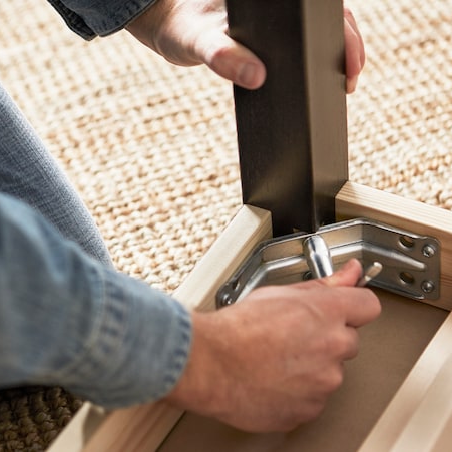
How far off is the shirt cuff near (131, 345) from whoever took this picture?
(a) 188.8 centimeters
(b) 87.5 centimeters

b

